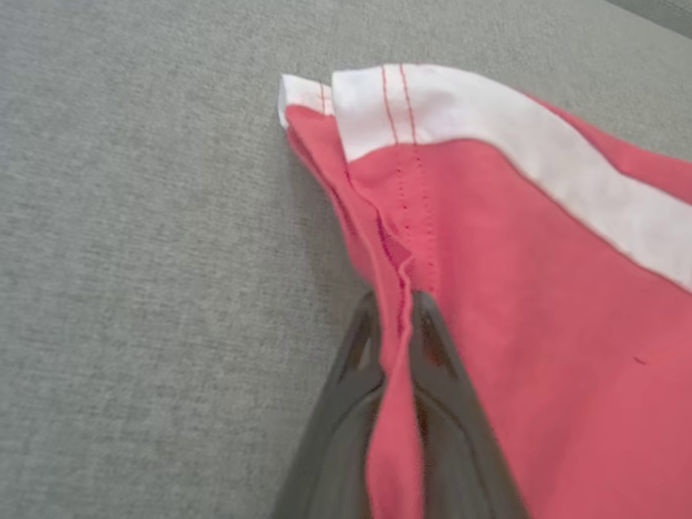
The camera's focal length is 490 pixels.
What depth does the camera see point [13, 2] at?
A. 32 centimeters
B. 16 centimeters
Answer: B
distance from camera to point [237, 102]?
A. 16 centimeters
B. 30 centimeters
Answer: A
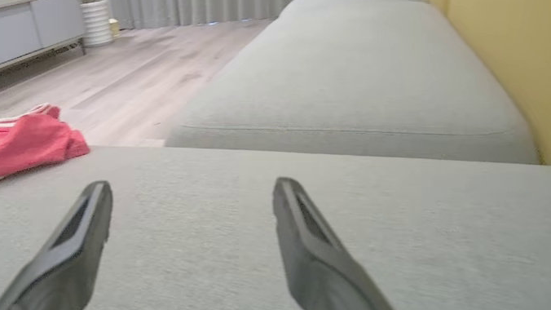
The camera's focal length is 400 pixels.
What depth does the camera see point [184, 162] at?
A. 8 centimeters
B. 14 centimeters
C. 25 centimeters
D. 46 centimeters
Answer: D
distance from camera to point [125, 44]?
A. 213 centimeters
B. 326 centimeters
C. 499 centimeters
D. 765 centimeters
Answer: B
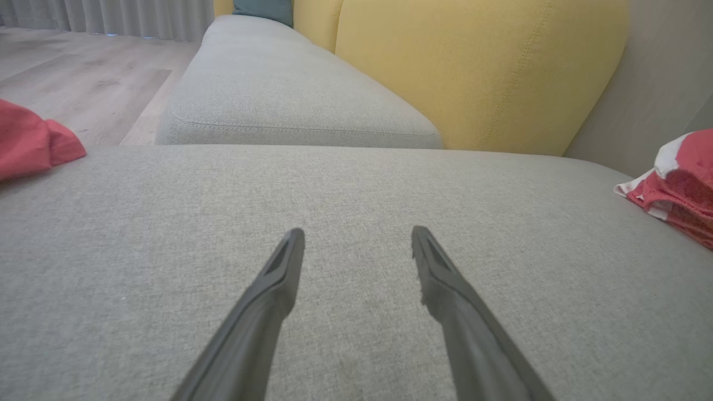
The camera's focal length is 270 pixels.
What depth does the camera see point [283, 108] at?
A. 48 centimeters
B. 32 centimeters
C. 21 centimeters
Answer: A
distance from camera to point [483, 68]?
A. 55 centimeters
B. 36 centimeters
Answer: A
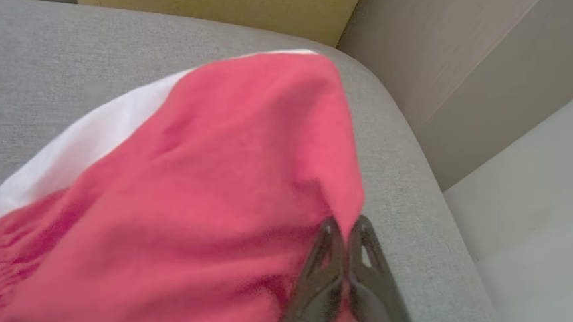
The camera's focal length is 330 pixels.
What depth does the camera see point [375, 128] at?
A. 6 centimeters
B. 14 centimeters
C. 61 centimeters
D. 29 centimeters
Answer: D
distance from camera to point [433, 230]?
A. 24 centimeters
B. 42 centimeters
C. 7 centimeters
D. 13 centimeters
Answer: A
